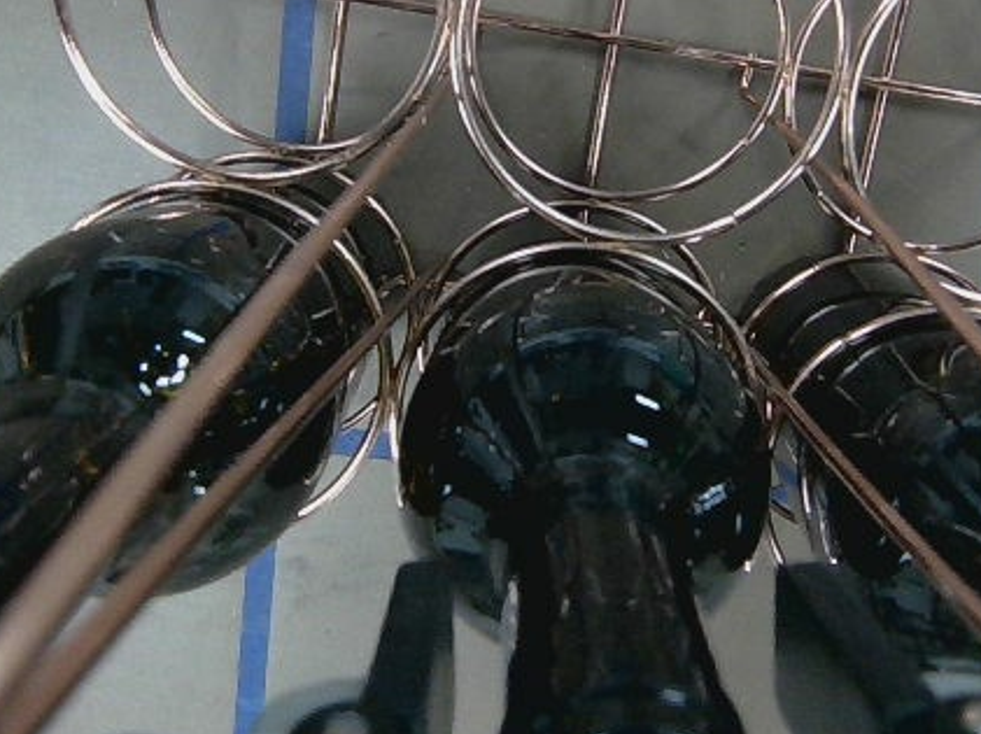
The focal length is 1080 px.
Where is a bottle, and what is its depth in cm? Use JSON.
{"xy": [586, 453], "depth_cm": 18.6}
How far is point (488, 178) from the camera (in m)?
0.352
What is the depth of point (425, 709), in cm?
12.1
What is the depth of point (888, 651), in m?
0.127
